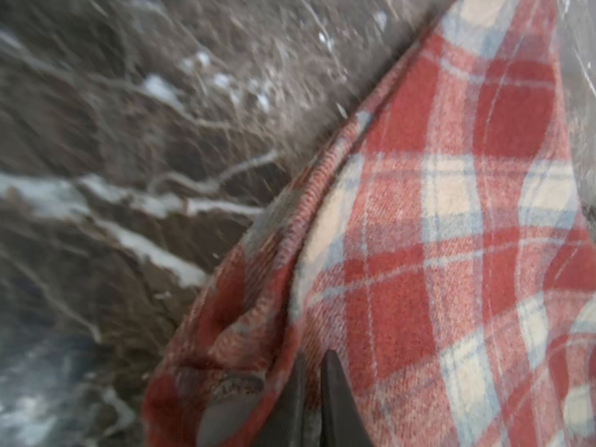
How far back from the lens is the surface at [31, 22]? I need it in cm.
Approximately 6.7 cm.
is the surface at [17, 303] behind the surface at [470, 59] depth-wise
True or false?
false
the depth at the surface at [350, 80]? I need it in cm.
Somewhere near 11.1 cm.
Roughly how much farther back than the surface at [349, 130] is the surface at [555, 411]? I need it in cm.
Depth difference is 7.1 cm.
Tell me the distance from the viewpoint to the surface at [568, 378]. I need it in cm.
About 18.5 cm.
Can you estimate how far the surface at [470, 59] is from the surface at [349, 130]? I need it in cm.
They're about 9.5 cm apart.
